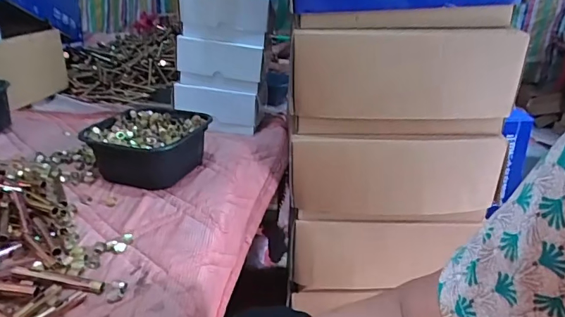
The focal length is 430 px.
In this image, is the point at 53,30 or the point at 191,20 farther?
the point at 53,30

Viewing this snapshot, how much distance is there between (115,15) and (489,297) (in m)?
2.099

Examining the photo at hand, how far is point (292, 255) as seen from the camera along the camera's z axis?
840 millimetres

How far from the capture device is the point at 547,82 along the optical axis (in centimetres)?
233.7

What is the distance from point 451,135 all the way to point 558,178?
0.535 metres

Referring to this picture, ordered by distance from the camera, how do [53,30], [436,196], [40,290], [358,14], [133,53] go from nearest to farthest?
[40,290] → [358,14] → [436,196] → [53,30] → [133,53]

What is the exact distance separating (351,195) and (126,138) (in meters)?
0.401

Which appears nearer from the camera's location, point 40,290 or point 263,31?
point 40,290

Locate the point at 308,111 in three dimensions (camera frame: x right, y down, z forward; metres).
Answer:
(0.046, -0.082, 0.740)

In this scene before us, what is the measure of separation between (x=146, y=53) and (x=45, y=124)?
400mm

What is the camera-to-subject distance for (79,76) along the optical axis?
112.4cm

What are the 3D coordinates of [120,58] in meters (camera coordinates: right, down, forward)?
(-0.449, -0.278, 1.199)

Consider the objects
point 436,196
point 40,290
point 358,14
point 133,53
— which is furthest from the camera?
point 133,53

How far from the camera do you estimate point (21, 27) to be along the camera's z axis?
1.018 metres

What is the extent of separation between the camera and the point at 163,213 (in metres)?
0.593

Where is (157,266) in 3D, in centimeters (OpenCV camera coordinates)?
(-14.0, 12.2, 49.0)

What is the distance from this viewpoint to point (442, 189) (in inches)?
30.69

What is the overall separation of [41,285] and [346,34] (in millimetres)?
541

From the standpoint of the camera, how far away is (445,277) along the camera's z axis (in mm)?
308

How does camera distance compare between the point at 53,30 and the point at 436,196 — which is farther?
the point at 53,30

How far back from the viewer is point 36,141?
0.816m

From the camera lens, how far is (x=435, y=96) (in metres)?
0.731

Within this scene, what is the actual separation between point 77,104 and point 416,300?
92.3cm
